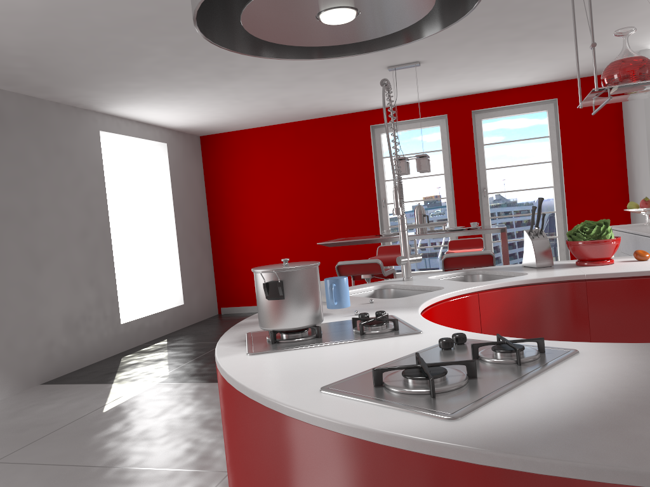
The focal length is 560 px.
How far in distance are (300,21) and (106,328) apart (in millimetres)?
5288

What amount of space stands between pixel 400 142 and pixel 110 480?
223 inches

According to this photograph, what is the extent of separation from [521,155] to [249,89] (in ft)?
11.5

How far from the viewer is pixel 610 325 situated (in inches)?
88.8

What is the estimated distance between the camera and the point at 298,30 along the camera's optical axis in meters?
1.35

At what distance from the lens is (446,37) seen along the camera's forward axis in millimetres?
4600

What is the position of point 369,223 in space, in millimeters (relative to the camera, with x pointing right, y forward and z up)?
(588, 7503, 267)

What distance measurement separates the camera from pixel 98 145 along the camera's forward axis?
6.00m

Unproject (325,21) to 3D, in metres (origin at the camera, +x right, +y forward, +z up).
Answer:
(0.00, 1.28, 0.51)

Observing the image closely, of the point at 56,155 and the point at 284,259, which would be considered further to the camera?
the point at 56,155

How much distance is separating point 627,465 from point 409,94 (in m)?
6.41

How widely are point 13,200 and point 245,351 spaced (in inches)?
169

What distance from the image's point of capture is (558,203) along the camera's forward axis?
6.92 metres

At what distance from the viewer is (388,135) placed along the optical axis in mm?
2440

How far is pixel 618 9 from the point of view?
4.34 m

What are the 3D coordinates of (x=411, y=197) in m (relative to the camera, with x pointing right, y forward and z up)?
(1.15, 7.45, 0.61)

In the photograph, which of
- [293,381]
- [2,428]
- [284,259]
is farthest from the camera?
[2,428]

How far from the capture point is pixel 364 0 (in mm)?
1205

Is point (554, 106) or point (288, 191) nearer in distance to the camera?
point (554, 106)

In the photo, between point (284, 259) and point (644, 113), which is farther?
point (644, 113)

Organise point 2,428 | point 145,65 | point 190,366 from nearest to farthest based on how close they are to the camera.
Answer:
point 2,428 → point 145,65 → point 190,366

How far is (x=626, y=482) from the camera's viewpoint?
64 centimetres

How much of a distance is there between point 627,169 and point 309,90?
382 cm
